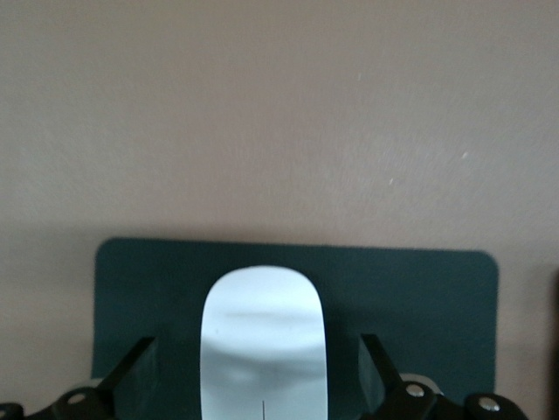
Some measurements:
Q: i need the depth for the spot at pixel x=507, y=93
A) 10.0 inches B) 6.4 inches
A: B
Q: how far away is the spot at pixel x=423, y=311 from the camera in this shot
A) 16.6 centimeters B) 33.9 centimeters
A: A
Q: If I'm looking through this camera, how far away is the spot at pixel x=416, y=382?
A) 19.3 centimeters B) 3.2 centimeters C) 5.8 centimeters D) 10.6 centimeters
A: D
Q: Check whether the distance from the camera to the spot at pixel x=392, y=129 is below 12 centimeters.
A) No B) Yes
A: A
